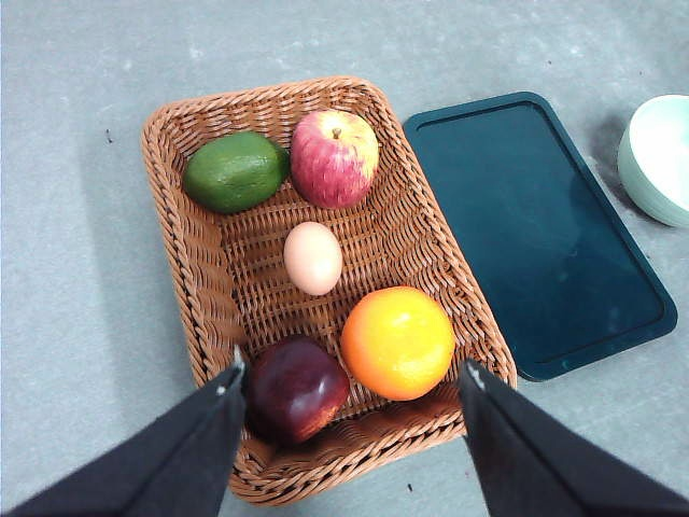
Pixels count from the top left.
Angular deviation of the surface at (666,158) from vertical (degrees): 89°
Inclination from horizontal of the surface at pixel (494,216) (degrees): 0°
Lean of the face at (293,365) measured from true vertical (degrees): 82°
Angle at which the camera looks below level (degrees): 64°
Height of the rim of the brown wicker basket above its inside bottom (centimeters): 6 centimeters
